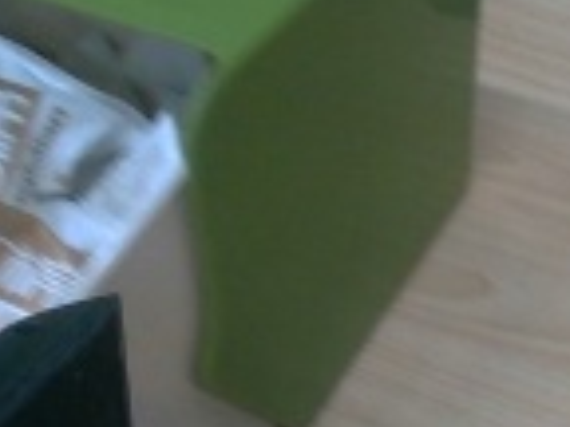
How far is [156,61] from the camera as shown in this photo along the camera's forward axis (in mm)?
238

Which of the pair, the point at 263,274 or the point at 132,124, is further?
the point at 132,124

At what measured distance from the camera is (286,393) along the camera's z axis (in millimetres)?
226

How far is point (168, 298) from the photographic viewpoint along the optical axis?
0.552ft

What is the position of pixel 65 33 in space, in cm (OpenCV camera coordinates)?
(-5.8, -4.8, 24.7)

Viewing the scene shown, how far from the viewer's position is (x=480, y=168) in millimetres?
322

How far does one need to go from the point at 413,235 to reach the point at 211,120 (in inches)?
5.20

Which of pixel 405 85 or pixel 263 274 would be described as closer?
pixel 263 274

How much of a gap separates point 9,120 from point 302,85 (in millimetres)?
74

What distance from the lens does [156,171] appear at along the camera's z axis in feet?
0.656

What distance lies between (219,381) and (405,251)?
0.103 meters

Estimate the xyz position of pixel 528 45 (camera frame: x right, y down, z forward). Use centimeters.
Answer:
(10.7, -7.3, 37.5)

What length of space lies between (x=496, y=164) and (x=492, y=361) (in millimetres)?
93

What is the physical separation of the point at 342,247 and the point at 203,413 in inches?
2.34

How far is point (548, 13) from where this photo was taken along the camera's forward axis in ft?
1.279

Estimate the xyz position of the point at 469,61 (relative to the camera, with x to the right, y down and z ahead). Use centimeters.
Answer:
(5.9, -4.8, 27.2)

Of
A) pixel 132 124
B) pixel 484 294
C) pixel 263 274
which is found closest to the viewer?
pixel 263 274

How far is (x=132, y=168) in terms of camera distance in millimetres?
209

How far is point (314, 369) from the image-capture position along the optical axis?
0.777ft

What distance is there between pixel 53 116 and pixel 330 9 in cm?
7.4

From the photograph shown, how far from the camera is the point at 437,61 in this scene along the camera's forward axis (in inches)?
9.74

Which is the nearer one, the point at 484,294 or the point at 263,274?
the point at 263,274

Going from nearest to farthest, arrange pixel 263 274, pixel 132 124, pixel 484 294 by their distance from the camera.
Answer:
pixel 263 274, pixel 132 124, pixel 484 294
